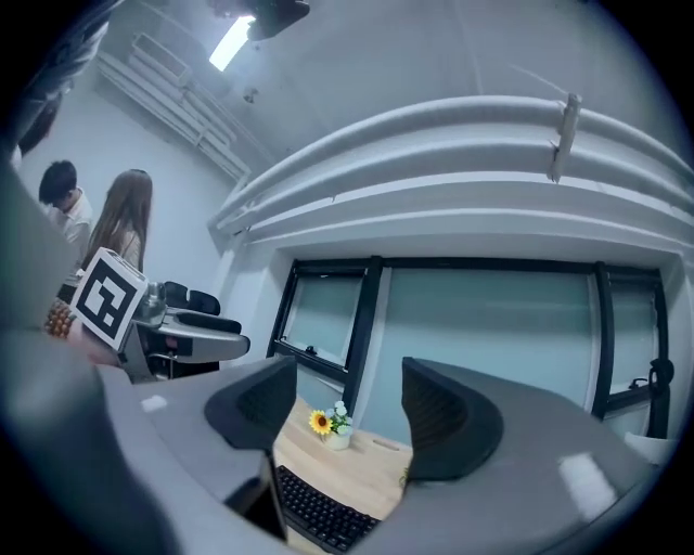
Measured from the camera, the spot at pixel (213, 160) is 155 cm away.
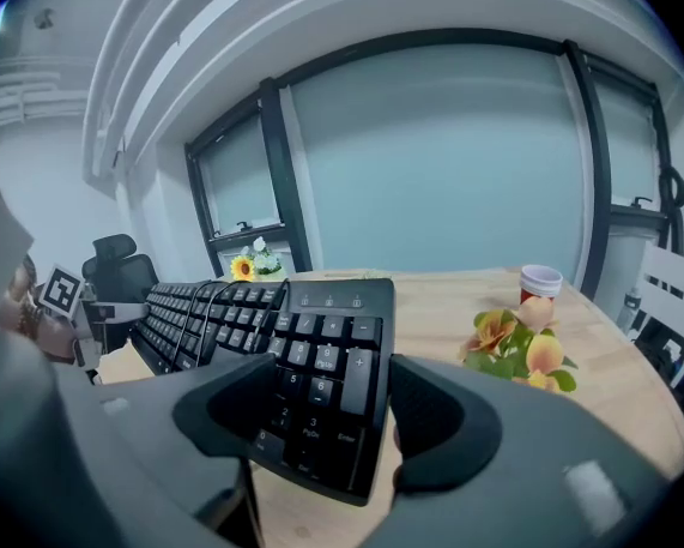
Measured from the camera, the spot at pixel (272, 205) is 103 cm away.
